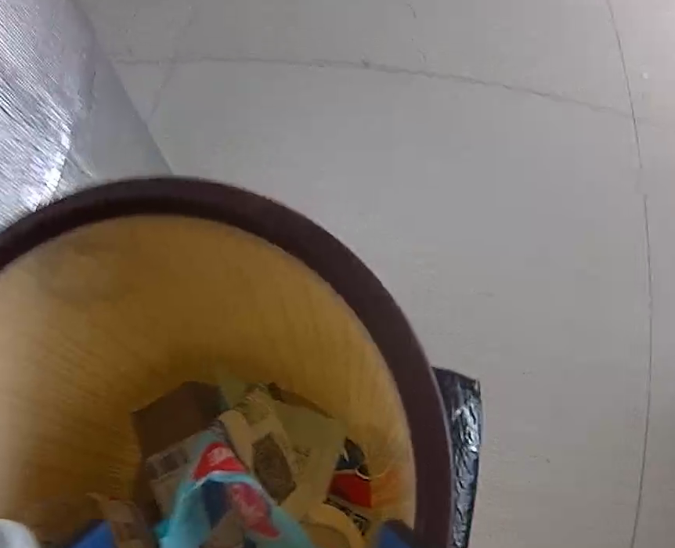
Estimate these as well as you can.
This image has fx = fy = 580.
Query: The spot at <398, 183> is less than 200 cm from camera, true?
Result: Yes.
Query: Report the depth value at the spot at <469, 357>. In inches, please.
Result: About 27.8 in.
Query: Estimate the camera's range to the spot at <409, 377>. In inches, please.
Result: It's about 6.6 in away.
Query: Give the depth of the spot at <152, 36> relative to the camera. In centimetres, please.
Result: That's 97.3 cm.
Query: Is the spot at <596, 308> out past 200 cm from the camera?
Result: No.
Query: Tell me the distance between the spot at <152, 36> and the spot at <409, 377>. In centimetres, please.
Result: It's about 99.7 cm.
